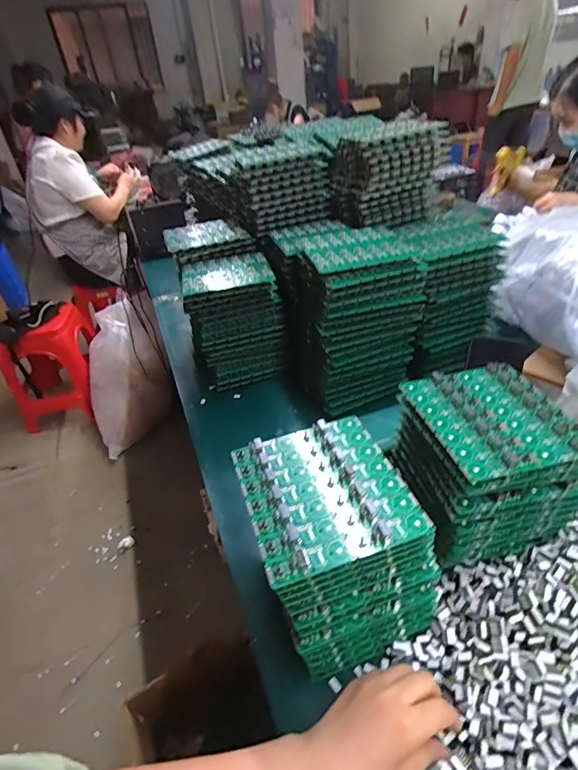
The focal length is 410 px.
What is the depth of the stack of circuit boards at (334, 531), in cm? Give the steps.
Edges: (291, 432), (381, 656)
Actual span ~ 23.9 cm
Span in the image = sqrt((381 - 291)**2 + (656 - 432)**2) = 241 px
Distance = focal length * actual span / span in the image = 410 * 23.9 / 241 = 40.7 cm
